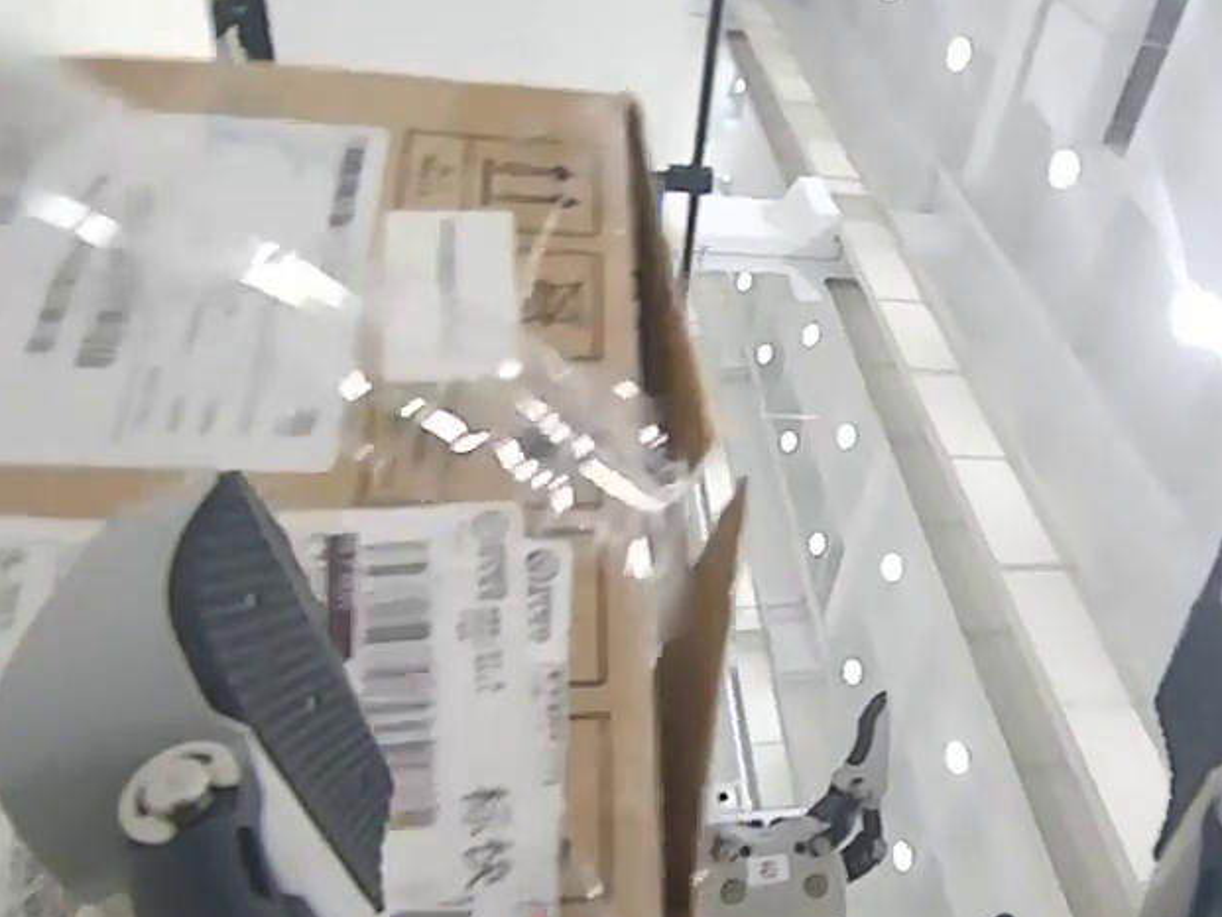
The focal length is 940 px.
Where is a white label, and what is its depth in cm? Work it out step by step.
Position in the image: (453, 264)
Edge pixels: (382, 297), (518, 297)
Apparent size = 518 - 382 = 136 px
Real size ≈ 3.0 cm
Distance = focal length × real size / apparent size = 940 × 3.0 / 136 = 20.7 cm
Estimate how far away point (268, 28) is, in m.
2.135
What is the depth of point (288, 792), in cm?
8.3
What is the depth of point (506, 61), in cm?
225.4
